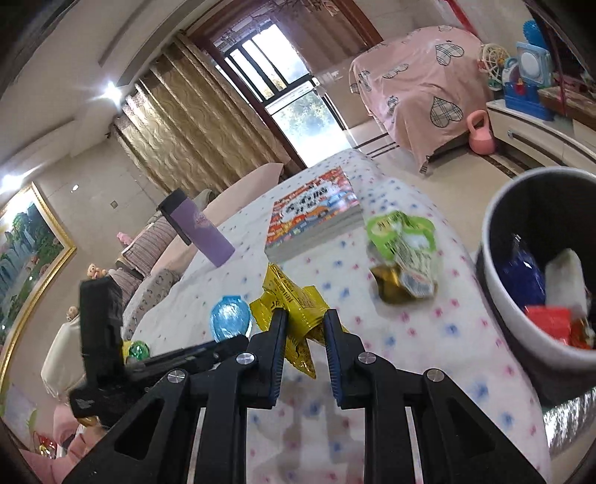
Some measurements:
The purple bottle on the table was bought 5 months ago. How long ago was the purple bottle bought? 5 months ago
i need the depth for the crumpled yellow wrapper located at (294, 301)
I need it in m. The crumpled yellow wrapper located at (294, 301) lies at roughly 0.118 metres from the camera.
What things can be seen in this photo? A table with a spotted cloth, a book, a purple bottle, several wrappers, a trash bin, a sofa, curtains, a framed picture, a pink kettlebell and black robot grippers are in view.
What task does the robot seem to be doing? Clearing wrappers into the bin
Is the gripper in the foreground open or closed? The gripper is open, with a gap between its two black fingers.
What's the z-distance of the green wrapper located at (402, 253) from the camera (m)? Judging by eye, the green wrapper located at (402, 253) is 0.188 metres from the camera.
